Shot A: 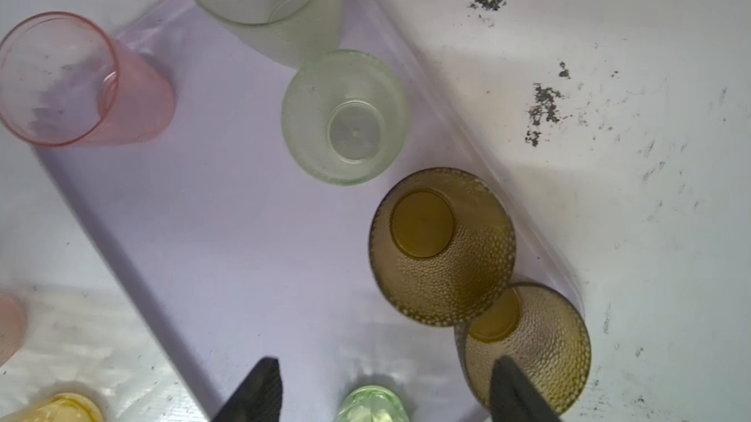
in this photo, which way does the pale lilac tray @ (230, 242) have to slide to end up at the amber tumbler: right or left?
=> Right
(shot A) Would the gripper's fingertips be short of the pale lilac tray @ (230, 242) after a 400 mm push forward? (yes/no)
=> No
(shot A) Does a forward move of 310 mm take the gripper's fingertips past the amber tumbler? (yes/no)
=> Yes
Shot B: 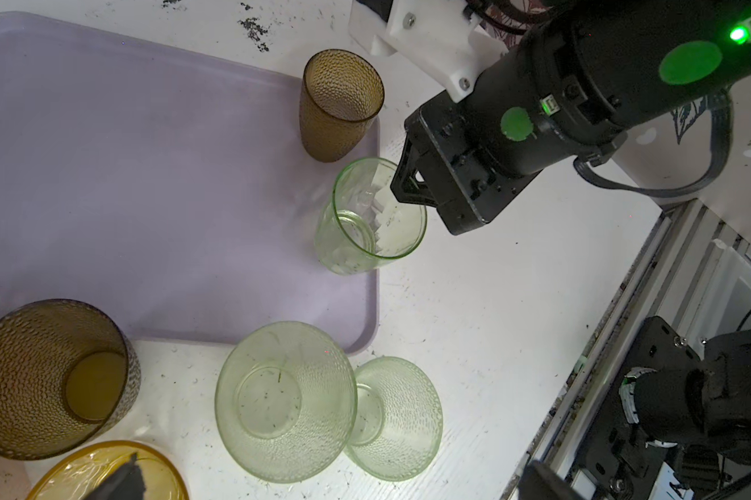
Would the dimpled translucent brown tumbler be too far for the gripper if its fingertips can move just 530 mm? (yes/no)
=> No
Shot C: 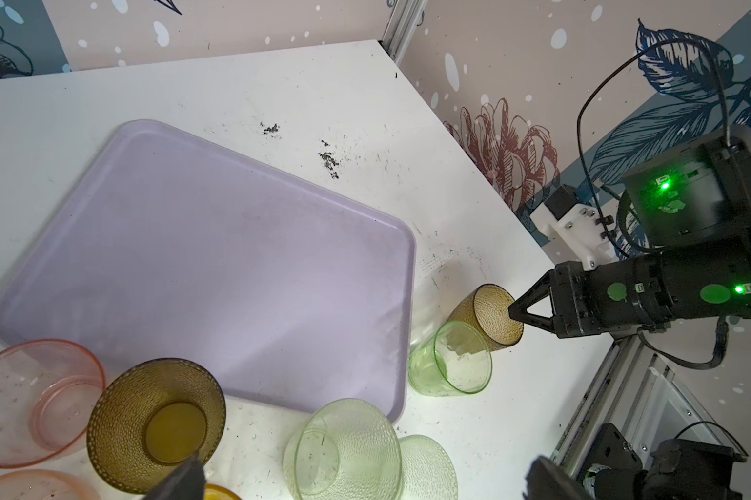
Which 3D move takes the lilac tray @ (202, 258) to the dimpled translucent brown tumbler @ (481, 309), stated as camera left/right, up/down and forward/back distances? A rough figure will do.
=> 314 mm to the right, 53 mm down, 24 mm forward
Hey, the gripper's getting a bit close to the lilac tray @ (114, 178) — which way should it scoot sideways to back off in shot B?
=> Right
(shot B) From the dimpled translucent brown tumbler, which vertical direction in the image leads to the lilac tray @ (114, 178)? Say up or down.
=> Down
